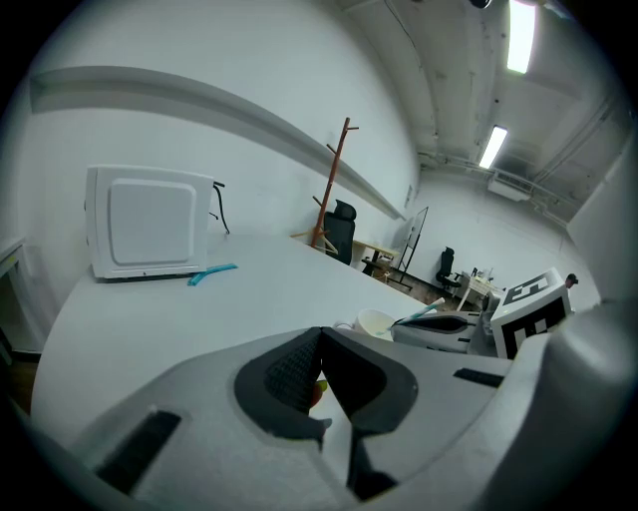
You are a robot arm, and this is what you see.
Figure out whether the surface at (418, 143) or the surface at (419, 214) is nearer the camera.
surface at (418, 143)

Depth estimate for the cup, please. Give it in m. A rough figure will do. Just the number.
0.2

